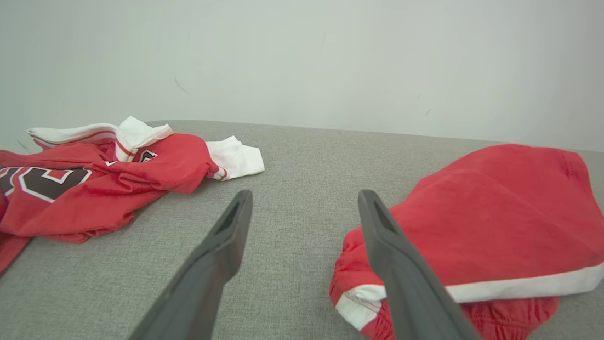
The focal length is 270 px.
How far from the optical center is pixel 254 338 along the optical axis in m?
0.159

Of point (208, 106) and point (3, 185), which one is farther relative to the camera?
point (208, 106)

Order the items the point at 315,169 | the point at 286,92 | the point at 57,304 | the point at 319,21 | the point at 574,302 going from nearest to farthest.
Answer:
the point at 57,304 → the point at 574,302 → the point at 315,169 → the point at 319,21 → the point at 286,92

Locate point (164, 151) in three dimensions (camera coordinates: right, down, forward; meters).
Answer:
(-0.149, -0.020, 0.287)

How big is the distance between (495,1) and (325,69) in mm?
348

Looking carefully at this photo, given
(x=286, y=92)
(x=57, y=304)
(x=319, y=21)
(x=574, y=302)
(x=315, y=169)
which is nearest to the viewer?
(x=57, y=304)

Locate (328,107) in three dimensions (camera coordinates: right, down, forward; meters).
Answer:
(0.056, -0.140, 0.601)

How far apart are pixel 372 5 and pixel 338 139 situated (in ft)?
0.987

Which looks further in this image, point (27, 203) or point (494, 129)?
point (494, 129)

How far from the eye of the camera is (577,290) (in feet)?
0.567

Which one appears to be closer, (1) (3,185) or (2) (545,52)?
(1) (3,185)

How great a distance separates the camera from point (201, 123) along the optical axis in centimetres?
46.2

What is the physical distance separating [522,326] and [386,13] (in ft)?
1.756

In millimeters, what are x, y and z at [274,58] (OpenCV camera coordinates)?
(-58, -229, 553)

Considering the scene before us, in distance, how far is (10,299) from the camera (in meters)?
0.167

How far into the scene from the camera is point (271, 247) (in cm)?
21.1

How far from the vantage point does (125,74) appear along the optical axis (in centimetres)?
56.6

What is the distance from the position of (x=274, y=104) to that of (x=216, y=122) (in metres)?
0.169

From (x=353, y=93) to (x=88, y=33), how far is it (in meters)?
0.563

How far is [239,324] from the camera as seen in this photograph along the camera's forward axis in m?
0.164

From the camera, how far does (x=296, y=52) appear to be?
548 mm

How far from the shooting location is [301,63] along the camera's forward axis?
1.829 feet

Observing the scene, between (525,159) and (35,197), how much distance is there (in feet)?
1.416
